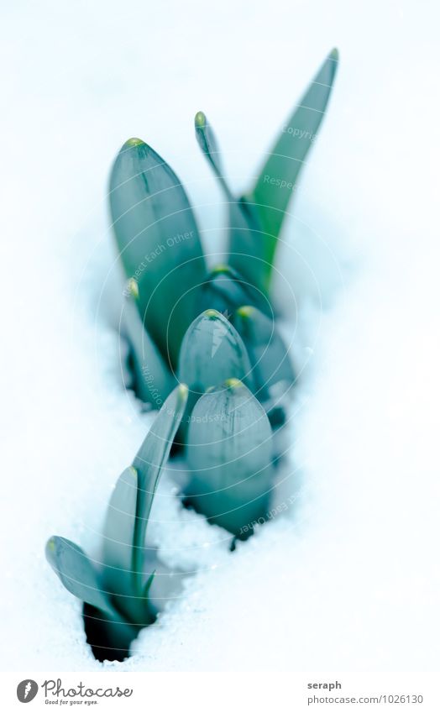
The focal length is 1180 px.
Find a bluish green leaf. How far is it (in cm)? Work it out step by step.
Location: (285, 167)
Endpoints: (243, 273), (334, 49)
Size in the image = √((334 − 243)² + (273 − 49)²) = 242 px
Physical size ≈ 6.1 cm
Distance = focal length × physical size / size in the image = 1180 × 6.1 / 242 = 29.7 cm
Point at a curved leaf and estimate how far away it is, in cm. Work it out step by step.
Location: (156, 243)
Endpoints: (134, 138), (175, 362)
Size in the image = √((175 − 134)² + (362 − 138)²) = 228 px
Physical size ≈ 5.7 cm
Distance = focal length × physical size / size in the image = 1180 × 5.7 / 228 = 29.5 cm
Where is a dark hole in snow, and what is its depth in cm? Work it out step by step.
Location: (107, 636)
Endpoints: (82, 612), (128, 655)
Size in the image = √((128 − 82)² + (655 − 612)²) = 63 px
Physical size ≈ 1.5 cm
Distance = focal length × physical size / size in the image = 1180 × 1.5 / 63 = 28.1 cm
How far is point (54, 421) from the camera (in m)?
0.296
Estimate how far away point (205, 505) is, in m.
0.286
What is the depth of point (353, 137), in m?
0.334
